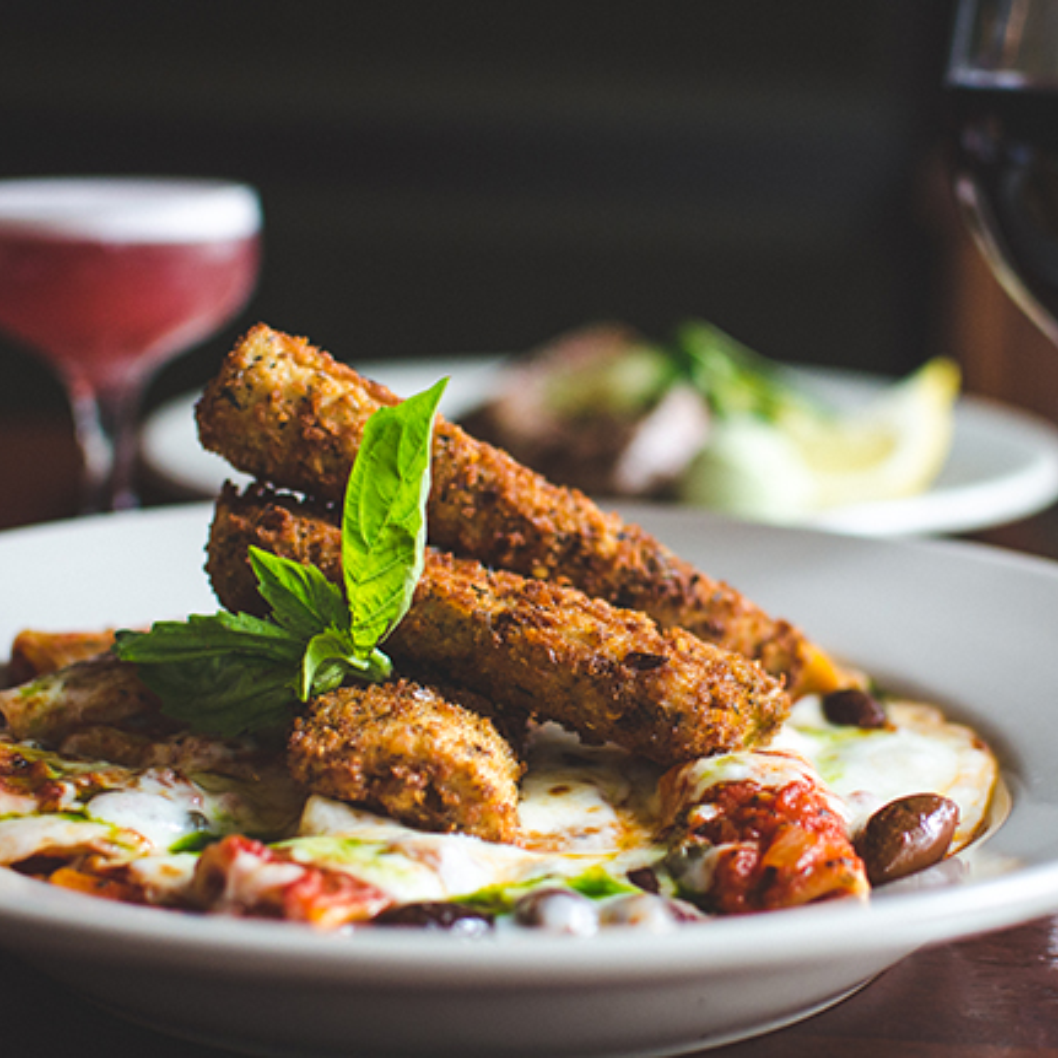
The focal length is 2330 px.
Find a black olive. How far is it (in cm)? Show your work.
Location: (907, 835)
Endpoints: (867, 862), (958, 806)
Apparent size = √((958 − 867)² + (862 − 806)²) = 107 px
Physical size ≈ 1.7 cm
Depth = focal length × physical size / apparent size = 2330 × 1.7 / 107 = 37.0 cm
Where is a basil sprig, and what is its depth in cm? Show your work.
Location: (305, 600)
Endpoints: (187, 722), (445, 379)
Apparent size = √((445 − 187)² + (722 − 379)²) = 429 px
Physical size ≈ 7.1 cm
Depth = focal length × physical size / apparent size = 2330 × 7.1 / 429 = 38.6 cm
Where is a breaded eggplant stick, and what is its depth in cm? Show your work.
Location: (482, 501)
Endpoints: (217, 379), (850, 678)
Apparent size = √((850 − 217)² + (678 − 379)²) = 700 px
Physical size ≈ 12.6 cm
Depth = focal length × physical size / apparent size = 2330 × 12.6 / 700 = 41.9 cm
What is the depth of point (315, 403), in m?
0.409
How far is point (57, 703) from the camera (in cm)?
40.1
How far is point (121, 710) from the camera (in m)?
0.404
